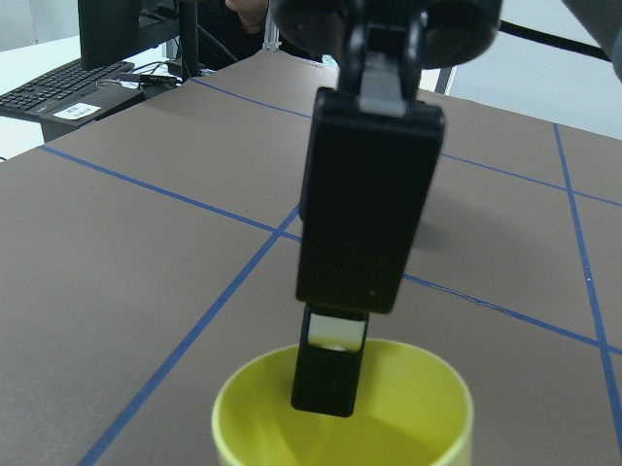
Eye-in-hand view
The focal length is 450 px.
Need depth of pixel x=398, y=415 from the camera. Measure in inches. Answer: 7.0
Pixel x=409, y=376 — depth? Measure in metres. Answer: 0.178
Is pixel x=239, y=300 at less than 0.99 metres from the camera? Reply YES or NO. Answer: YES
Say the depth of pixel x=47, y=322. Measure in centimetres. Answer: 42.1
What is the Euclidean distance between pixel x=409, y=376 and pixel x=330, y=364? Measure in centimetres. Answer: 3.6
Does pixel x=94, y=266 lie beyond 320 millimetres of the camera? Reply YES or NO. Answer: YES
